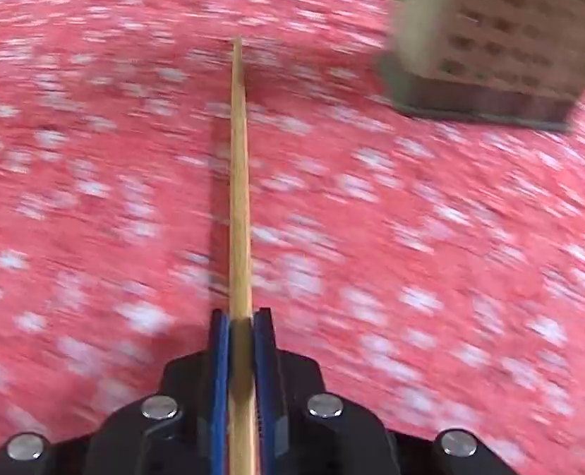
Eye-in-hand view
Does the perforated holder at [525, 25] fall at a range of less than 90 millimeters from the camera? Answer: No
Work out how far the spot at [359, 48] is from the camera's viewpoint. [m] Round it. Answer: Looks like 0.24 meters.
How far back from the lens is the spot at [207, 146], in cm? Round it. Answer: Estimated at 18 centimeters.
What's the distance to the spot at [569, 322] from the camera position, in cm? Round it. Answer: The depth is 15 centimeters.
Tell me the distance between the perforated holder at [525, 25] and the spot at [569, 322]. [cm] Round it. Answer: Estimated: 13 centimeters.
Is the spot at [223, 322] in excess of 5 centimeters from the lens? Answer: Yes
